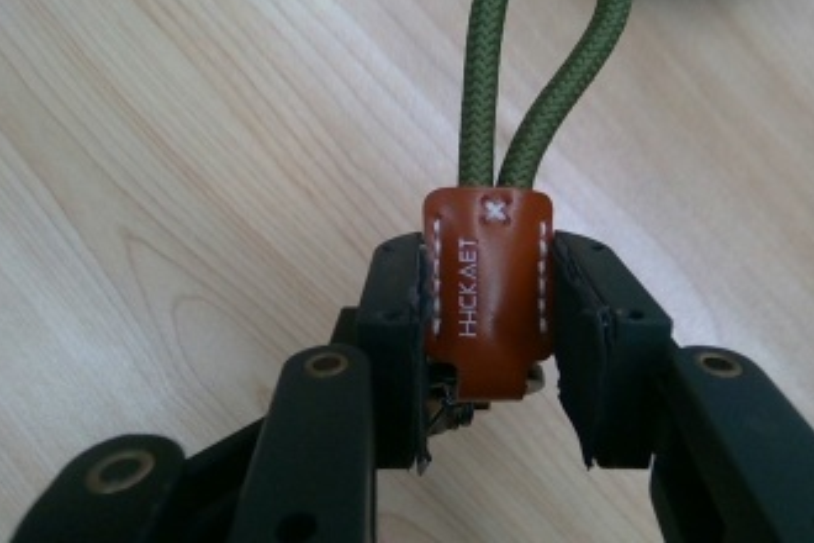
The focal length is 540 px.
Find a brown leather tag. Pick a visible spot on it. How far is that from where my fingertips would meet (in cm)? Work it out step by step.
Where the fingertips would meet: pixel (485, 277), depth: about 11.2 cm
Brown leather tag: pixel (489, 223), depth: about 9.1 cm
Forward = object depth - fingertip depth = 9.1 - 11.2 = -2.1 cm
Right of the fingertips: about -0.1 cm
Down from the fingertips: about -1.0 cm
Total distance = sqrt(forward^2 + right^2 + down^2) = sqrt((-2.1)^2 + (-0.1)^2 + (-1.0)^2) = 2.3 cm
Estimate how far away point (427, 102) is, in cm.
19.1
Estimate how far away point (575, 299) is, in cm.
8.4
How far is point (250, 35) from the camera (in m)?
0.193
